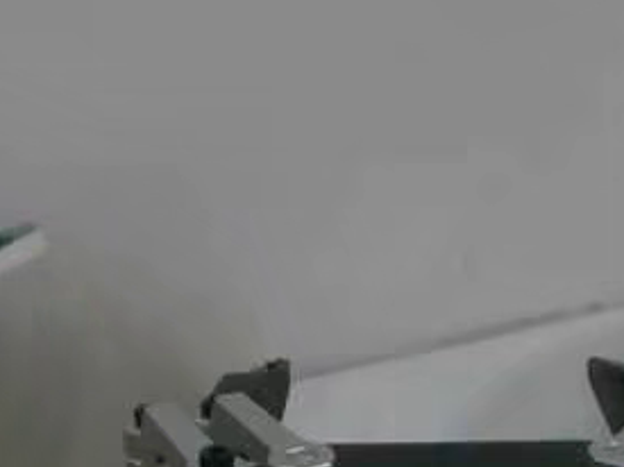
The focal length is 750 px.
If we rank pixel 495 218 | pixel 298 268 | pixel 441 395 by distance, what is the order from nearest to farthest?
pixel 441 395 → pixel 495 218 → pixel 298 268

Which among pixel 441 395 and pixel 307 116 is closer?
pixel 441 395

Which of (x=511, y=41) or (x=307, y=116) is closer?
(x=511, y=41)

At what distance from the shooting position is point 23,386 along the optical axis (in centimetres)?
81.4

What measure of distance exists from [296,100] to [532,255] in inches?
10.11

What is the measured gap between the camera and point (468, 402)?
57.0cm

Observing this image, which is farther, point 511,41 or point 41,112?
point 41,112

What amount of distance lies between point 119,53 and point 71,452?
1.367 ft

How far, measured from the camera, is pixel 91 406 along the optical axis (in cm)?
80.3

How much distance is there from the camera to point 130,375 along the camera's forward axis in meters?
0.784

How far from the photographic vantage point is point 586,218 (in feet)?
2.125

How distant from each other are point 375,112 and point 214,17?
168mm

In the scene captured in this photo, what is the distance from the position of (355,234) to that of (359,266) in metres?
0.031

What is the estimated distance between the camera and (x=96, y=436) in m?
0.810

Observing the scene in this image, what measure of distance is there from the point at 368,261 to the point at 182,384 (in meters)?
0.231

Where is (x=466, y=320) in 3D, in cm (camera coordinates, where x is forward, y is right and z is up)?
(69.4, 14.6, -8.2)

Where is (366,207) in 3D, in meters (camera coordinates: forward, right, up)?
(0.688, 0.052, 0.024)

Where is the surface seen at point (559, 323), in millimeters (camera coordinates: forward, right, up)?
(660, 225, -81)

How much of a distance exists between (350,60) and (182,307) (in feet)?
0.957

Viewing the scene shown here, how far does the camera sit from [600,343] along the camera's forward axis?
59.3 centimetres

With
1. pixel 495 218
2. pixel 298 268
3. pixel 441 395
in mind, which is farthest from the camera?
pixel 298 268

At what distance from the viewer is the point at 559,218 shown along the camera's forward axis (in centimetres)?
65.3

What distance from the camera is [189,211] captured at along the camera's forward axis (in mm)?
727
